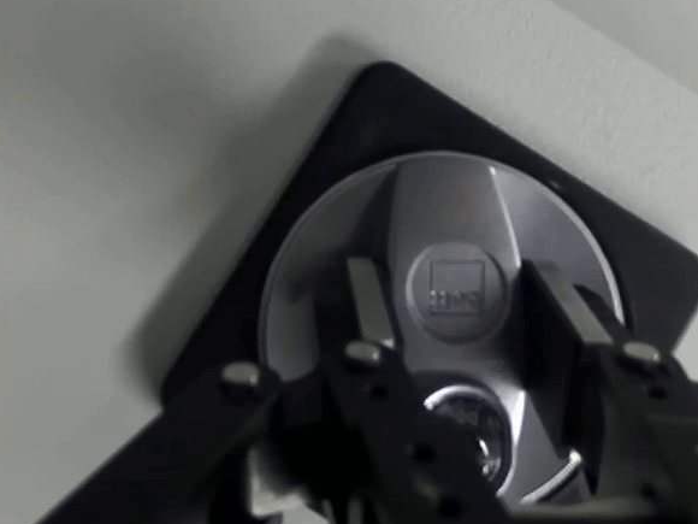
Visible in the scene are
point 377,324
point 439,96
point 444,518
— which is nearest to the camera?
point 444,518

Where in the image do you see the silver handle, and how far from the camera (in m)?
(450, 204), 0.172 m

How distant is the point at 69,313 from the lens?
206mm

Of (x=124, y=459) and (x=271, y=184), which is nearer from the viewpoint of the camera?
(x=124, y=459)

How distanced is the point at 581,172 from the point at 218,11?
0.103 meters

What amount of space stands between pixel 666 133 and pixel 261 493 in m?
0.153

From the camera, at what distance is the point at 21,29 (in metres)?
0.204

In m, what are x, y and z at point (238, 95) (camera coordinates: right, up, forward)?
(-0.029, 0.044, 0.215)

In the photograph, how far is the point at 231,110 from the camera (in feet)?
0.705

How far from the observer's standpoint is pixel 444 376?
0.162 metres

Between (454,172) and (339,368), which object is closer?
(339,368)

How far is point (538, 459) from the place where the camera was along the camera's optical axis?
0.172 m

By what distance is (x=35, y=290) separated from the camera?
0.669ft

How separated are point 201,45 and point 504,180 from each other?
0.087m

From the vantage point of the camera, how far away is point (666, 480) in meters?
0.097

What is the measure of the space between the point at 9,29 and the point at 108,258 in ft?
0.212

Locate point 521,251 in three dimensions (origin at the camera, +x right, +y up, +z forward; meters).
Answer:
(0.037, 0.003, 0.184)

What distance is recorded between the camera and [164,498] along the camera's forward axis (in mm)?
95
